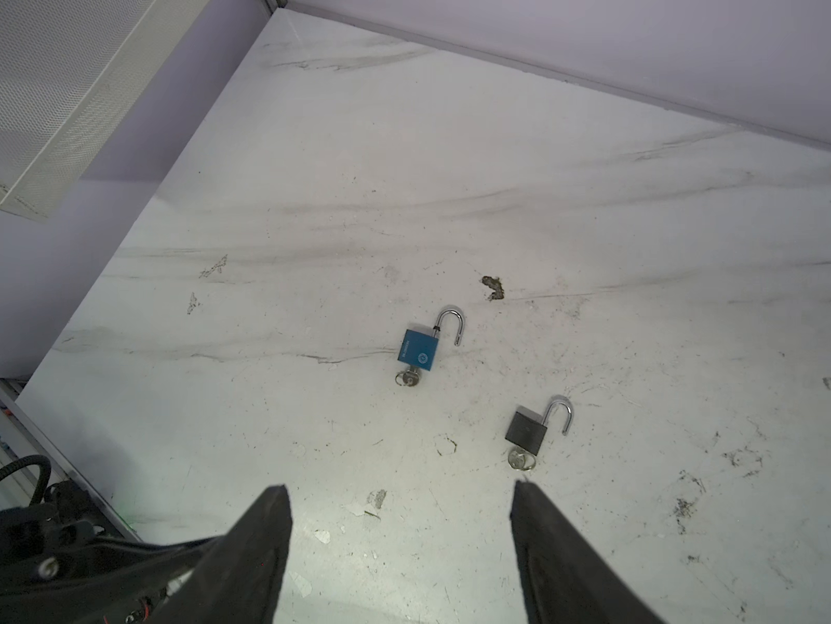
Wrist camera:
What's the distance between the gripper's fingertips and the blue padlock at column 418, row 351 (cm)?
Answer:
28.9 cm.
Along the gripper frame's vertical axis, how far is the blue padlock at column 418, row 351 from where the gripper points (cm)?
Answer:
13.0 cm down.
